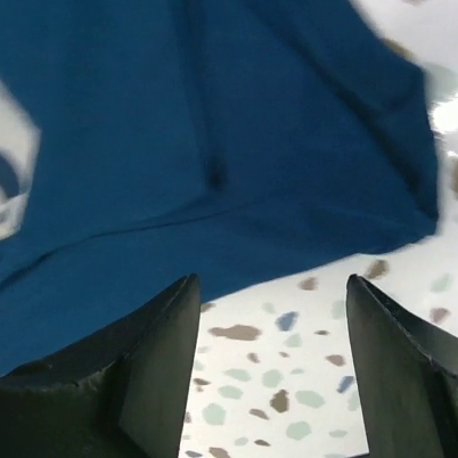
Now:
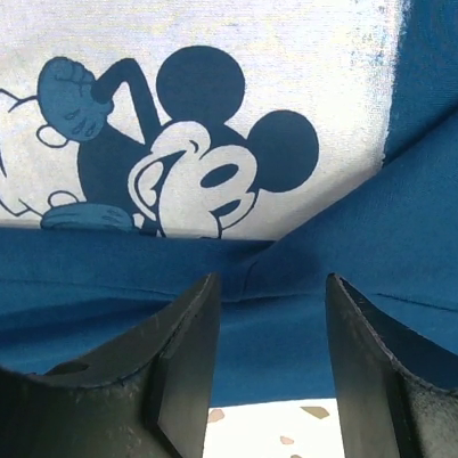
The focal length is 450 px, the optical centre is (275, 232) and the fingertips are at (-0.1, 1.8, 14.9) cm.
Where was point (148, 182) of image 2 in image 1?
out of view
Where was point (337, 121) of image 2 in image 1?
[10, 137]
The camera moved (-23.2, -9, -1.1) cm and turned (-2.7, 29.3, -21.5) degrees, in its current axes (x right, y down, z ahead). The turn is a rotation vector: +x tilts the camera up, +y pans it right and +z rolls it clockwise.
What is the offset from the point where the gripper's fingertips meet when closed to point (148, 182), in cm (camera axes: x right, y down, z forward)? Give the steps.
Match in image 1: out of view, so can't triangulate
Depth by eye ~ 15.2 cm
Right of the camera = (x - centre x) * depth / focal length = (148 - 275) * 15.2 / 450 = -4.3 cm
Down from the camera = (y - centre y) * depth / focal length = (182 - 232) * 15.2 / 450 = -1.7 cm
From the fingertips = (right, down, depth) - fingertips = (-4.3, -1.7, 15.2) - (-0.1, 1.8, 14.9) = (-4.2, -3.5, 0.3) cm
Is that point where the fingertips would close? no
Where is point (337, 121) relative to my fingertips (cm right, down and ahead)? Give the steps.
Match in image 1: (10, 137)
Lens distortion: small
Without the rotation = (10, 137) rotated by (2.7, -29.3, 21.5) degrees = (-379, -170)
Disparity in x = -379 - 337 = -716 px
Pixels from centre = -379 - 275 = -654 px
Depth = (focal length * move right - pixels from centre * move ahead) / disparity = (450 * (-23.2) - (-654) * (-1.1)) / (-716) = (-10440 - 719.4) / (-716) = -11159.4 / (-716) = 15.6 cm
Right of the camera = (x - centre x) * depth / focal length = (337 - 275) * 15.6 / 450 = 2.1 cm
Down from the camera = (y - centre y) * depth / focal length = (121 - 232) * 15.6 / 450 = -3.8 cm
From the fingertips = (right, down, depth) - fingertips = (2.1, -3.8, 15.6) - (-0.1, 1.8, 14.9) = (2.2, -5.6, 0.7) cm
Is that point where the fingertips would close? no
